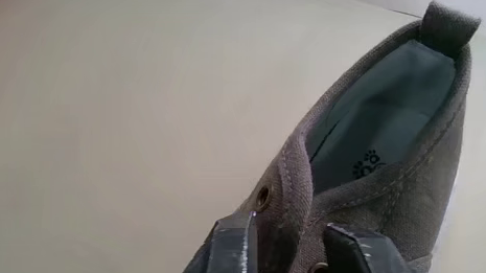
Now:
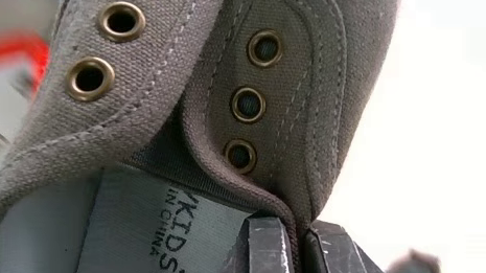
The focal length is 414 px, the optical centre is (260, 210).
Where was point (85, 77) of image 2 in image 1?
moved
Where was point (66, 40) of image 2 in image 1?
moved
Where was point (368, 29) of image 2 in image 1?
moved
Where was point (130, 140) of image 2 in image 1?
moved
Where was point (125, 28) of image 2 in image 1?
moved
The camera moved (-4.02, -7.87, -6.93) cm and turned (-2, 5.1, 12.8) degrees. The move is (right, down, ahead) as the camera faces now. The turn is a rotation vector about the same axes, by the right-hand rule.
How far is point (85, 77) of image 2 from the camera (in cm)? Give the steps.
Same point in image 1: it moved, so can't triangulate
Depth by eye ≈ 7.6 cm
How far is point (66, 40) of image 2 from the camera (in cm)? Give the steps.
Same point in image 1: it moved, so can't triangulate
Depth by eye ≈ 7.9 cm
